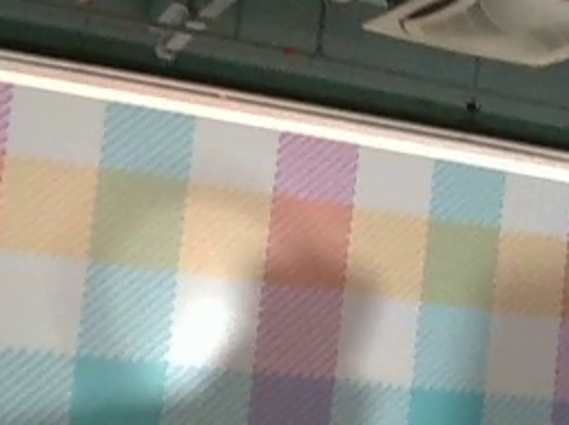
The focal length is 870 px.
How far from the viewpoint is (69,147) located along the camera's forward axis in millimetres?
783

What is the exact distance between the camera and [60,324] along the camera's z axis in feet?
2.523

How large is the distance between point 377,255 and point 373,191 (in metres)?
0.065

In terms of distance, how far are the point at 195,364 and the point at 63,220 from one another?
0.185 metres

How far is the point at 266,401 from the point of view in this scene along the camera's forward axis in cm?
84.5

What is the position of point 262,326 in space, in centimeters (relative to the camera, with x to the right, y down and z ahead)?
(-2.3, 11.1, 84.8)

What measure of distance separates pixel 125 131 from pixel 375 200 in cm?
26.6

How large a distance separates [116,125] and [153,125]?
0.036 metres

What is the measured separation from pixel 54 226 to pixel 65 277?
4.8 cm

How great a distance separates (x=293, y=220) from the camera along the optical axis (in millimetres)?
868

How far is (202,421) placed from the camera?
32.16 inches

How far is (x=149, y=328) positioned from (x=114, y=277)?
59mm

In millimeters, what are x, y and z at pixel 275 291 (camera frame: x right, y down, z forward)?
(-10, 77, 856)

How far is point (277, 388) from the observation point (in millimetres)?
850

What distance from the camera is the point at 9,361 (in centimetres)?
74.8

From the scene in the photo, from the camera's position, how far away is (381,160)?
2.992 ft

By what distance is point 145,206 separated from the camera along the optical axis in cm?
80.8

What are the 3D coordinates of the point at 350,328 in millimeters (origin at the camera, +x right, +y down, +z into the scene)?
(64, 117, 886)
